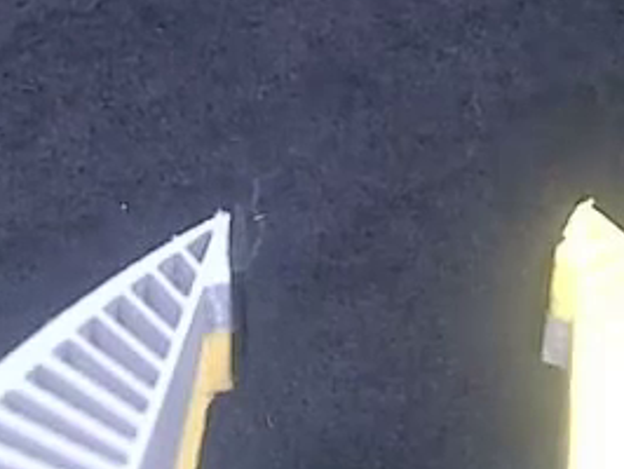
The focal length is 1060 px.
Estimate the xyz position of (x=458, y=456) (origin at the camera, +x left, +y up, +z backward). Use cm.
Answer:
(-3.0, -4.4, -22.2)

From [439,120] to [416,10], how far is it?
2.7cm

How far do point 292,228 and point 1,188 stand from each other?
0.188 ft

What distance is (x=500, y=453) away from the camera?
225mm

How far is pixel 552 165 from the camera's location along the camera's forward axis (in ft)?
0.795

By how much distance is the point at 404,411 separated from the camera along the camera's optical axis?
0.722ft

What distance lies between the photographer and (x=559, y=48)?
250 mm

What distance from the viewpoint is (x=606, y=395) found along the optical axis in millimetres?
102

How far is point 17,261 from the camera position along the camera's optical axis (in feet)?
0.669

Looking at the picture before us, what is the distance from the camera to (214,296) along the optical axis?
0.125m

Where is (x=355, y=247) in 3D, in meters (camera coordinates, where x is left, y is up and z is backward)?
(-0.009, -0.003, -0.224)

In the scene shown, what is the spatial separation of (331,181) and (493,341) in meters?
0.048

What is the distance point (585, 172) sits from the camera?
0.803 feet

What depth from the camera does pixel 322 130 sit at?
22.7cm

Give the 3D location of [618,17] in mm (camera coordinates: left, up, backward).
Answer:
(-76, 53, -257)
